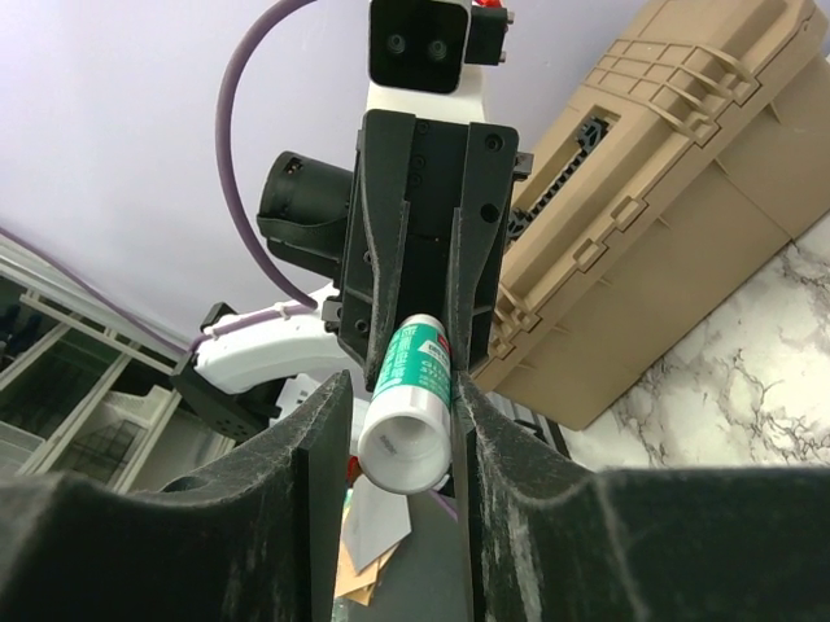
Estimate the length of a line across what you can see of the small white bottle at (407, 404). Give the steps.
True size ≈ 1.8 cm
Endpoints: (370, 404), (449, 404)
Size in the image = 449 − 370 = 79 px
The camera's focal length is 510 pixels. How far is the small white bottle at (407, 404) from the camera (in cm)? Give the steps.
Distance = focal length × true size / size in the image = 510 × 1.8 / 79 = 11.6 cm
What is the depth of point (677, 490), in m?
0.032
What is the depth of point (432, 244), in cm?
20.3
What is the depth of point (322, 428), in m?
0.102
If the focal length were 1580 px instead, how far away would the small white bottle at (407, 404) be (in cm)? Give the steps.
Distance = focal length × true size / size in the image = 1580 × 1.8 / 79 = 36.0 cm
